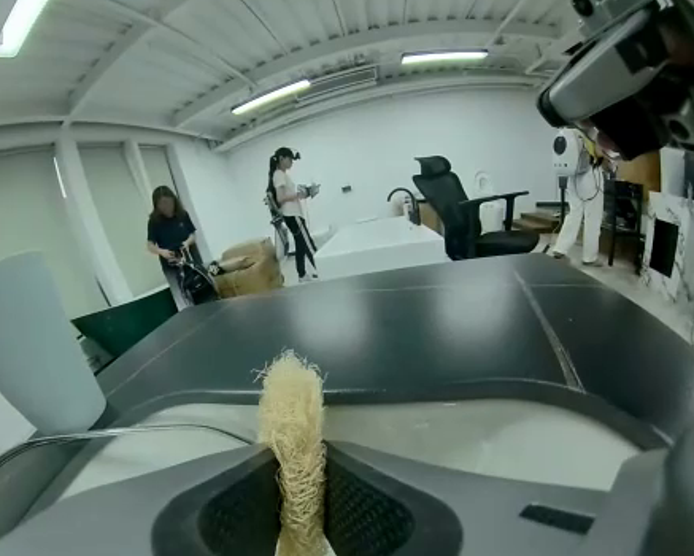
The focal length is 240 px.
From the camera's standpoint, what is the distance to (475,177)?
4.097m

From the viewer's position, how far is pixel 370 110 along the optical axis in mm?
3948

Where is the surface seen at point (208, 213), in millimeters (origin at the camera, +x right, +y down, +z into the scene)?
(-2335, -1206, 3726)

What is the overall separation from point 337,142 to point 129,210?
11.531 feet

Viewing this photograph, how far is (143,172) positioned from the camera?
246.3cm

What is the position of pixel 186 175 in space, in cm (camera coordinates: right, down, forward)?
(-250.8, -179.8, 330.2)

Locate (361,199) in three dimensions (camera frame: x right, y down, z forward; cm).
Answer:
(28.2, -144.5, 445.7)

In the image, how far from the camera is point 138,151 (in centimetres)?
240.4

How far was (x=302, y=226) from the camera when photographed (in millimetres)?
2637

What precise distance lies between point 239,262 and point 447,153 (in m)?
3.895

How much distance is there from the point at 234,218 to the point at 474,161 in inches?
178.57

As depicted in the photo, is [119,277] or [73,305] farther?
[119,277]

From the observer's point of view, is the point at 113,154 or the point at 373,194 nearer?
the point at 113,154

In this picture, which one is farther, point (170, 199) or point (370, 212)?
point (370, 212)

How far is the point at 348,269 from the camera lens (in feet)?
4.714

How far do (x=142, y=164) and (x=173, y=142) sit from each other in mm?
920

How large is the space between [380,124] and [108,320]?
15.558 ft

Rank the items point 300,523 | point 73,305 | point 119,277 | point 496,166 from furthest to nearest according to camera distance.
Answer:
point 496,166 → point 119,277 → point 73,305 → point 300,523

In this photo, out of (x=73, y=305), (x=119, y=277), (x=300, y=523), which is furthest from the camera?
(x=119, y=277)

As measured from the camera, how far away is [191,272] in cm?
186.7

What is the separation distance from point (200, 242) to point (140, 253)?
48.31 inches

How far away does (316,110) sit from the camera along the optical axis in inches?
148.61

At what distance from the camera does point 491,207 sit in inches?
152.26
